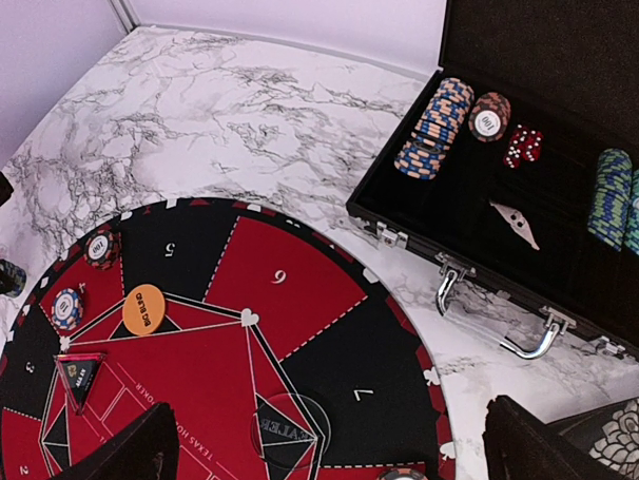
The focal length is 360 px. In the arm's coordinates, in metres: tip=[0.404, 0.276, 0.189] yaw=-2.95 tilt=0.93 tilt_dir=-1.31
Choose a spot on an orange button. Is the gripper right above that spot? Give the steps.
Orange button: pixel (143, 310)
Spot straight below the gripper: (353, 419)
Error right in the image: about -0.188 m
Error up in the image: about 0.087 m
Image right, in the arm's axes = (cos(yaw), sin(yaw)) = (cos(-2.95), sin(-2.95)) = (-0.982, -0.190)
Image up, in the arm's axes = (-sin(yaw), cos(yaw)) = (0.190, -0.982)
Move = error right * image right + error up * image up = -0.188 * (-0.982, -0.190) + 0.087 * (0.190, -0.982) = (0.201, -0.050) m
Goal = tip + move = (0.404, 0.276) + (0.201, -0.050) = (0.605, 0.226) m
Distance to move = sqrt(0.201^2 + (-0.050)^2) = 0.207 m
Lined up (within 0.02 m)? 0.207 >= 0.02, so no
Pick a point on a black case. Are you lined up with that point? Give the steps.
Black case: pixel (582, 62)
Spot straight below the gripper: (353, 419)
Error right in the image: about 0.235 m
Error up in the image: about 0.267 m
Image right, in the arm's axes = (cos(yaw), sin(yaw)) = (cos(-2.95), sin(-2.95)) = (-0.982, -0.190)
Image up, in the arm's axes = (-sin(yaw), cos(yaw)) = (0.190, -0.982)
Move = error right * image right + error up * image up = 0.235 * (-0.982, -0.190) + 0.267 * (0.190, -0.982) = (-0.180, -0.307) m
Goal = tip + move = (0.404, 0.276) + (-0.180, -0.307) = (0.224, -0.031) m
Distance to move = sqrt((-0.180)^2 + (-0.307)^2) = 0.356 m
Lined up (within 0.02 m)? 0.356 >= 0.02, so no
